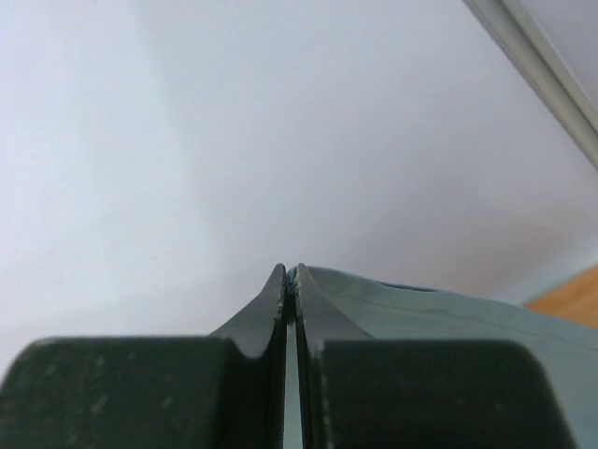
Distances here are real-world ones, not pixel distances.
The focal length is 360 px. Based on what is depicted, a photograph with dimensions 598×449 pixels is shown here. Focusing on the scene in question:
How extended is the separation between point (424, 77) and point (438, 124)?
0.065m

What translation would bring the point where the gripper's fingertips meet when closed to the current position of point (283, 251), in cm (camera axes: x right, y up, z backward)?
(-1.6, -2.3, -40.7)

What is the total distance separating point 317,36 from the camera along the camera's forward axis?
367 mm

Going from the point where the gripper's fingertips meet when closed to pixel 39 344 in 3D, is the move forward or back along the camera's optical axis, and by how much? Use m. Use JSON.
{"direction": "back", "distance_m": 0.114}

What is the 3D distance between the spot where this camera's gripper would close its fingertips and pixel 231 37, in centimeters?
30.4

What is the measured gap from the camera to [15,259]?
532 mm

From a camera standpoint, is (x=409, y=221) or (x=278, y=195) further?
(x=409, y=221)

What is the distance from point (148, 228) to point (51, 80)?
0.702ft

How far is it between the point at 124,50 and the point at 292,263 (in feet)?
1.183

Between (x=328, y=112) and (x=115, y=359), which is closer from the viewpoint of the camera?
(x=115, y=359)

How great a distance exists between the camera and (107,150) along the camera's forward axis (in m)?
0.433

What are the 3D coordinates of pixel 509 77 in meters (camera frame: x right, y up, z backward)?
(0.244, 0.165, -0.406)

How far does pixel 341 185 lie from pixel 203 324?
1.218 feet

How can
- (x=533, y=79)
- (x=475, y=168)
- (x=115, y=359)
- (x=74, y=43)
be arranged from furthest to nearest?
(x=475, y=168), (x=533, y=79), (x=74, y=43), (x=115, y=359)

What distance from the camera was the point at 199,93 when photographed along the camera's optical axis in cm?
39.7

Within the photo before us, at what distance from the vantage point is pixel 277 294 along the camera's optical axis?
10.7cm

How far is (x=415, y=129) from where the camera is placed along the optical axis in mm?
440

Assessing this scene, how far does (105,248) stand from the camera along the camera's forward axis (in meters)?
0.531

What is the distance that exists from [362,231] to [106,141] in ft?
1.182

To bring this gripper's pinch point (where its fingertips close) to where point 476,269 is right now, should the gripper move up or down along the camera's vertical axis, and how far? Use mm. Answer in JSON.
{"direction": "down", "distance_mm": 60}

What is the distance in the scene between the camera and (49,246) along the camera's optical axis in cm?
52.1

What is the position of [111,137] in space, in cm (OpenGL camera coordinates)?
(-21.6, 10.0, -42.4)

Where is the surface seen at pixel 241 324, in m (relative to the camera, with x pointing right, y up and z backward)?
(-0.012, -0.024, -0.085)

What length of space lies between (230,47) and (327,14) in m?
0.103

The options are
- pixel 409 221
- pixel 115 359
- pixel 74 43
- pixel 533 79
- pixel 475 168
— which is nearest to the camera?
pixel 115 359

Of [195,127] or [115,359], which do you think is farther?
[195,127]

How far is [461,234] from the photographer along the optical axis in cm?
55.7
